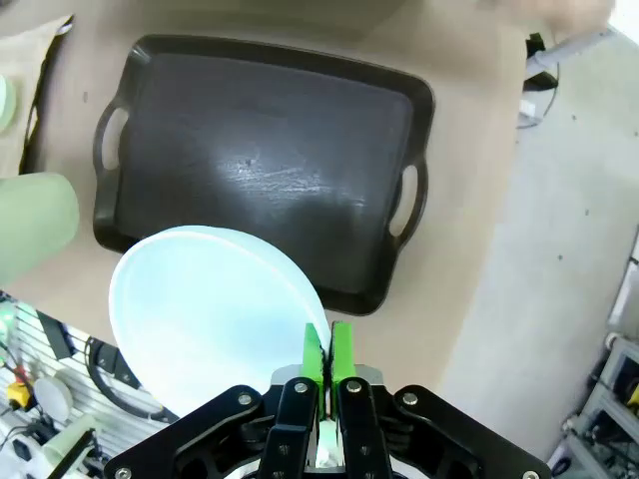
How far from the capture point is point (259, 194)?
16.67 inches

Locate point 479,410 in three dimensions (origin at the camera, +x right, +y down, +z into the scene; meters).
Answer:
(0.717, 0.754, 1.452)

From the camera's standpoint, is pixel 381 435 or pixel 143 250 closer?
pixel 381 435

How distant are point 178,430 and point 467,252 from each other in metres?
0.413

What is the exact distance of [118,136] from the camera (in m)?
0.422

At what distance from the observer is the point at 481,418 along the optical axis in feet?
4.789

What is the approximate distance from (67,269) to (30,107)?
26.5cm

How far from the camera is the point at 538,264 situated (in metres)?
1.332

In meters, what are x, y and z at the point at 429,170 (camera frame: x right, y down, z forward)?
(0.127, -0.092, 0.416)

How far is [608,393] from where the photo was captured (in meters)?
1.221

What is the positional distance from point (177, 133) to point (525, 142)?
1325 mm

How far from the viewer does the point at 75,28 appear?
0.394 metres

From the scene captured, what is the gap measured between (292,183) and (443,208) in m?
0.185

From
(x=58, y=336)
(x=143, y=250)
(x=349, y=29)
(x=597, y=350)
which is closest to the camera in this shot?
(x=143, y=250)

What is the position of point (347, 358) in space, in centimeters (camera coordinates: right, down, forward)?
(0.8, 3.9, 12.3)

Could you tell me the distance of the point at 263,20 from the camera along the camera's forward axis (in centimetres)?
39.0

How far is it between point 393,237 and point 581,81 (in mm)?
1482

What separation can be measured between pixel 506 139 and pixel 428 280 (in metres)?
0.208

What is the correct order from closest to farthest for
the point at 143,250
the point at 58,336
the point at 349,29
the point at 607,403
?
the point at 143,250
the point at 349,29
the point at 58,336
the point at 607,403

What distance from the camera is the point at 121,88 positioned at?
38.8 cm

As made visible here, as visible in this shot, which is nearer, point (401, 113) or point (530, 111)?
point (401, 113)

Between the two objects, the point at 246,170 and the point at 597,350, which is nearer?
the point at 246,170

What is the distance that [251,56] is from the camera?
38.9cm
